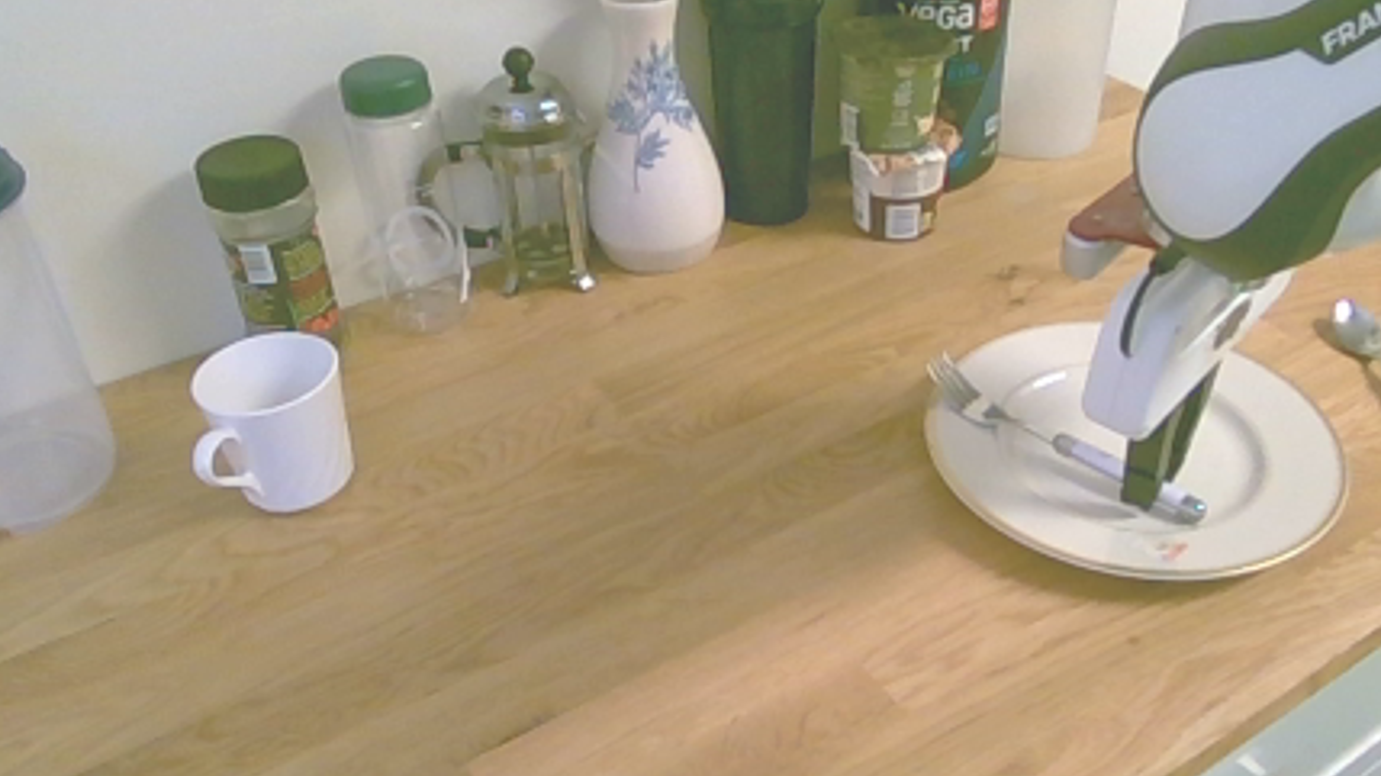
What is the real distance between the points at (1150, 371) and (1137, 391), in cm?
1.2
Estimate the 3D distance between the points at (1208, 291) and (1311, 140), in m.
0.174
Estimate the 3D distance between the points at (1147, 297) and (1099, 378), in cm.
4.9
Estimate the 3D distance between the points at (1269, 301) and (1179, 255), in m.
0.146
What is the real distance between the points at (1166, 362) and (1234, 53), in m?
0.177
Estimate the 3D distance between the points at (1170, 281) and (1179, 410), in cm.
10.7
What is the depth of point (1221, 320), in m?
0.652
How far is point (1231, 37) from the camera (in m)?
0.470
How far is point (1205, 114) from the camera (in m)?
0.472
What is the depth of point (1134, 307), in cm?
58.3
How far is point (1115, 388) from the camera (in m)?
0.613
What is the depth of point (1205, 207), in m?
0.481
